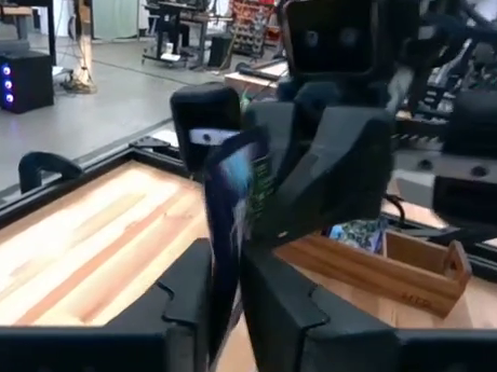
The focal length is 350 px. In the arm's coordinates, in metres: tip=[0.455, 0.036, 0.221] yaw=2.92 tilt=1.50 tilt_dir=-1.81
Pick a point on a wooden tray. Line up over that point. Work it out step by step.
Wooden tray: at (418, 274)
Where the gripper would land: (231, 257)
Gap right in the image ≈ 0.266 m
Gap up in the image ≈ 0.231 m (as if seen from straight overhead; perspective puts the point's pixel below the landing spot)
Image right, in the arm's axes = (cos(yaw), sin(yaw)) = (cos(2.92), sin(2.92)) = (-0.976, 0.220)
Image up, in the arm's axes = (-sin(yaw), cos(yaw)) = (-0.220, -0.976)
Move = gap right × image right + gap up × image up = 0.266 × (-0.976, 0.220) + 0.231 × (-0.220, -0.976) = (-0.310, -0.167) m
New position = tip + move = (0.455, 0.036) + (-0.310, -0.167) = (0.145, -0.131) m
Length of the move = √((-0.310)² + (-0.167)²) = 0.352 m
Lined up before the move (within 0.02 m)? 0.352 ≥ 0.02, so no
